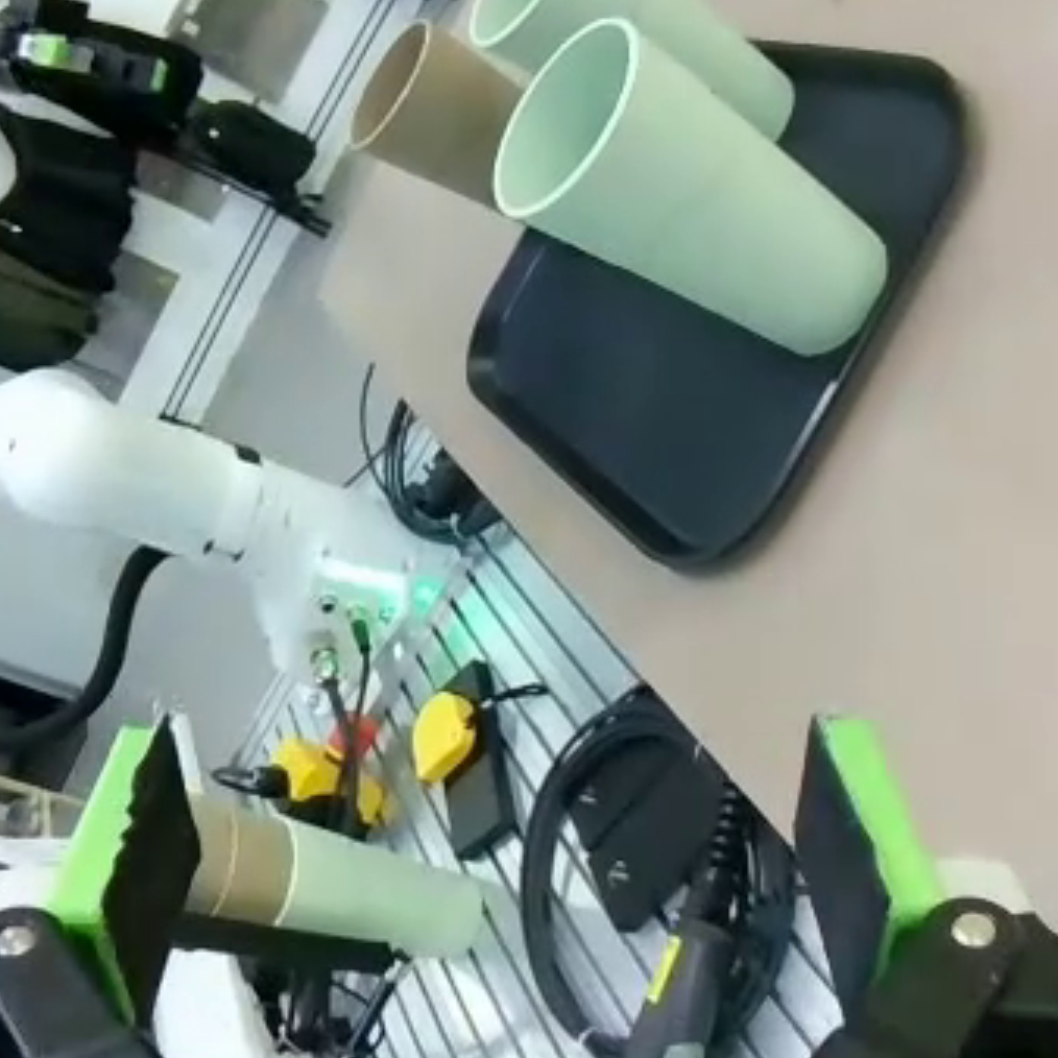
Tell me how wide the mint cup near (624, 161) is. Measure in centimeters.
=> The mint cup near (624, 161) has a width of 7.4 cm.
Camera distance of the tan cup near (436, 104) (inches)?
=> The range from the camera to the tan cup near (436, 104) is 23.7 in.
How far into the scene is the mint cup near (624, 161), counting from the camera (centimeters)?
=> From the lens, the mint cup near (624, 161) is about 39.4 cm away.
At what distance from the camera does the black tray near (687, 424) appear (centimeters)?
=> The range from the camera to the black tray near (687, 424) is 55.3 cm.
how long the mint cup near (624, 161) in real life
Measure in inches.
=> Judging from the image, the mint cup near (624, 161) is about 6.7 in long.
